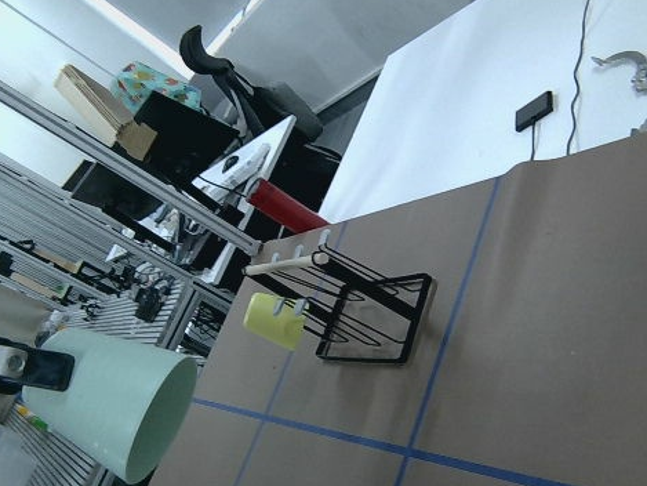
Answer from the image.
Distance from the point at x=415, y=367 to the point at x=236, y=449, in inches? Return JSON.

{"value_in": 17.8}

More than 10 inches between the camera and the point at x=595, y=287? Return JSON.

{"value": true}

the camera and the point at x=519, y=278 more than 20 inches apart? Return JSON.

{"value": true}

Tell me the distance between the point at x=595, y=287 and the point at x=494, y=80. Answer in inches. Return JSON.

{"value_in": 28.3}

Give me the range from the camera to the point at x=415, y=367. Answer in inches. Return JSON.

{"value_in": 32.3}

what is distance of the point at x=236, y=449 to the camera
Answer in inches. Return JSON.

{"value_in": 44.0}

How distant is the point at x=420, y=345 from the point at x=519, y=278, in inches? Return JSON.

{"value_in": 6.6}

